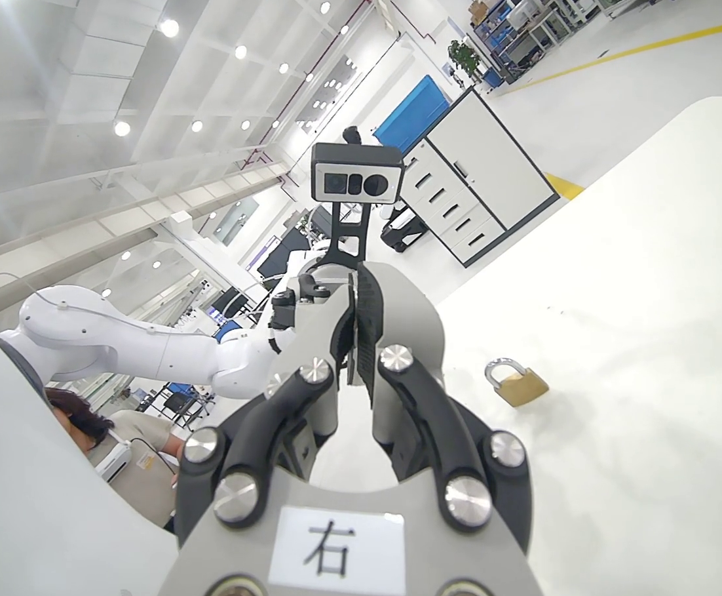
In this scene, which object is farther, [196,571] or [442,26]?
[442,26]

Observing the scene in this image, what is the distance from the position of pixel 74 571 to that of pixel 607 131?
280.2 centimetres

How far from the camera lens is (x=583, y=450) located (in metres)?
0.267

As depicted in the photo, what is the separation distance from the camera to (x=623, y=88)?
2115 millimetres

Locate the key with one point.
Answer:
(352, 367)

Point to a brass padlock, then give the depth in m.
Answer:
(516, 383), 0.336 m

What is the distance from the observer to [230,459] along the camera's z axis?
0.067 m

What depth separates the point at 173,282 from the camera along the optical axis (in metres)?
5.375

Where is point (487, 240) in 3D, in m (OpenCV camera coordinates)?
(0.824, -0.370, 2.064)

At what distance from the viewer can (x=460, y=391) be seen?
436 mm

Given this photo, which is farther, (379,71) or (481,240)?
(379,71)

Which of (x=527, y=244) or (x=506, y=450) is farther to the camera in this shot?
(x=527, y=244)

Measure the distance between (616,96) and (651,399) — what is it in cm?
284.6

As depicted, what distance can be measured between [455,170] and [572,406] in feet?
6.039

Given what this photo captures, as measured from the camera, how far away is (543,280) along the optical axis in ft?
1.483

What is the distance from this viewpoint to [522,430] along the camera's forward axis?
1.066 feet

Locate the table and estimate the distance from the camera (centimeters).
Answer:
(639, 249), 35.3 centimeters

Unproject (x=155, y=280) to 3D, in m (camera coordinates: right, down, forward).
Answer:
(-3.605, -0.299, 5.270)

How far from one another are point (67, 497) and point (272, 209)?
18.449 feet

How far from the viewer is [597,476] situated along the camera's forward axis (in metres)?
0.245
